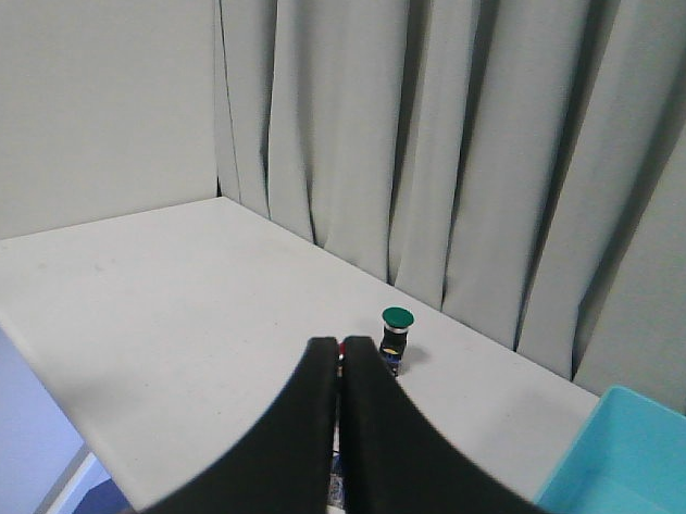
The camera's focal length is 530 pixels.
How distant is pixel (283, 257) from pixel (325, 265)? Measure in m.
~0.076m
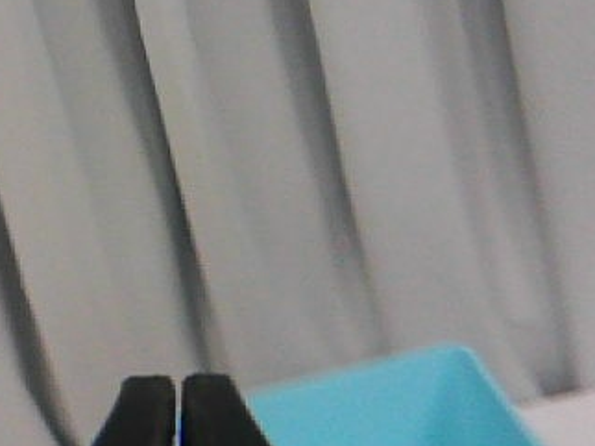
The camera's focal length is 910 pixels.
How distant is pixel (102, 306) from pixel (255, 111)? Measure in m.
~0.178m
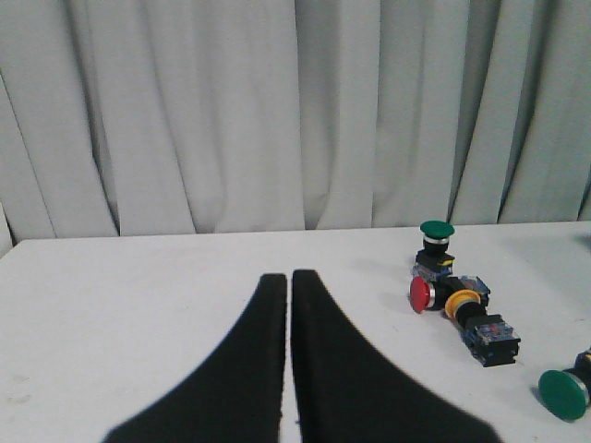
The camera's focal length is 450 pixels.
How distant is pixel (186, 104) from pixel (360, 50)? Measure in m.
~0.246m
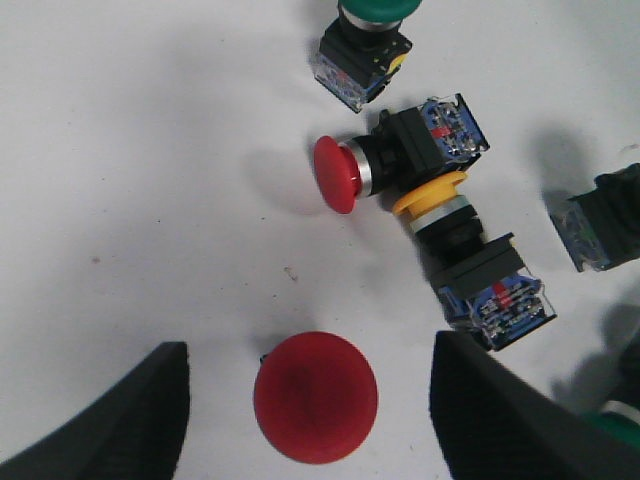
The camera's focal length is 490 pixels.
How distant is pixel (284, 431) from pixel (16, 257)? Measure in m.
~0.149m
